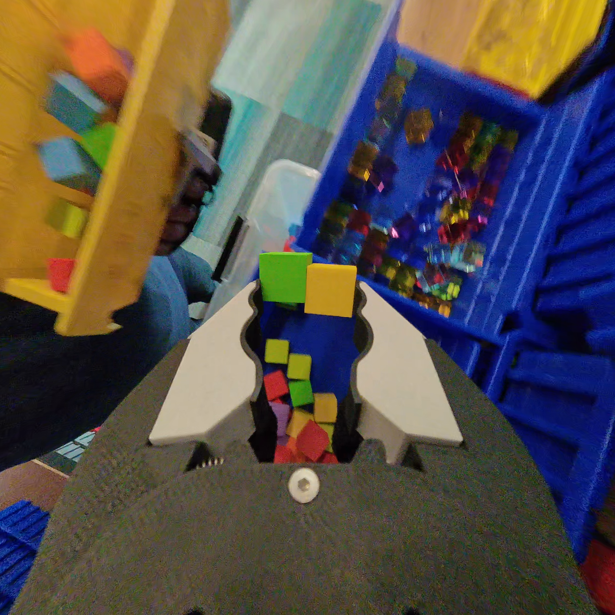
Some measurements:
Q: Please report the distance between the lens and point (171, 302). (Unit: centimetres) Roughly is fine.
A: 46 cm
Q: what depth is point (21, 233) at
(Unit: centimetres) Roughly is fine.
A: 20 cm
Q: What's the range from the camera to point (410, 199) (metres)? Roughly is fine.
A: 0.34 m
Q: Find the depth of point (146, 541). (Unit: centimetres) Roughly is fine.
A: 4 cm
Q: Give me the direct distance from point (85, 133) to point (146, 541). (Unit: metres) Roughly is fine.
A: 0.26 m
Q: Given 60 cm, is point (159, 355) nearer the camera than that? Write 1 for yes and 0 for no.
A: 1
